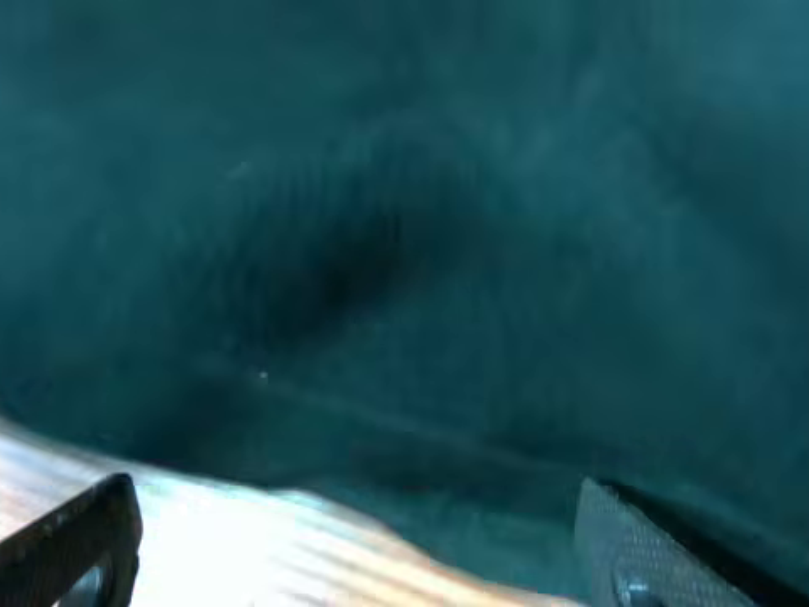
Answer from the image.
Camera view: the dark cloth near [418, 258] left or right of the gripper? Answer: right
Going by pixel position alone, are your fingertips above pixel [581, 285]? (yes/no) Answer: No
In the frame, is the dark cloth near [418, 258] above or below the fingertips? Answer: Above
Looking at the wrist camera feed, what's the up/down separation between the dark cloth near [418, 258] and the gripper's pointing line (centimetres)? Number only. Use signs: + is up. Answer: 2.7
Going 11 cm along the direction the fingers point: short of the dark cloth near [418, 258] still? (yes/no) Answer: No
